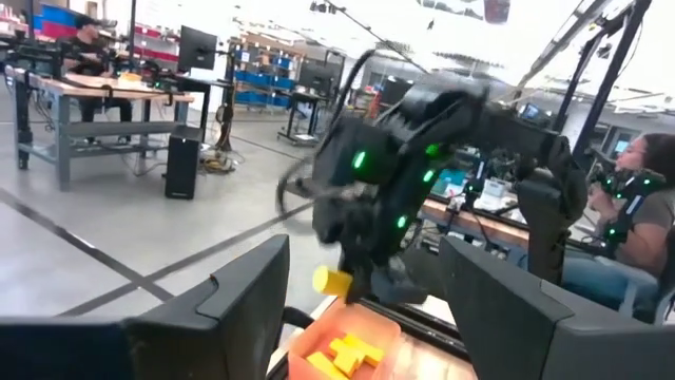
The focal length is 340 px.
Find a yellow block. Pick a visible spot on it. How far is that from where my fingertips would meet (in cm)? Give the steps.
Where the fingertips would meet: pixel (371, 252), depth ≈ 11.0 cm
Yellow block: pixel (373, 354), depth ≈ 58.5 cm
Ahead = object depth - fingertip depth = 58.5 - 11.0 = 47.5 cm
Right of the fingertips ≈ 4.9 cm
Down from the fingertips ≈ 25.7 cm
Straight-line distance = sqrt(ahead^2 + right^2 + down^2) = sqrt(47.5^2 + 4.9^2 + 25.7^2) = 54.2 cm
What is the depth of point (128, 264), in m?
2.038
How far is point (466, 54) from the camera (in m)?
4.756
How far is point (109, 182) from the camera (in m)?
3.076
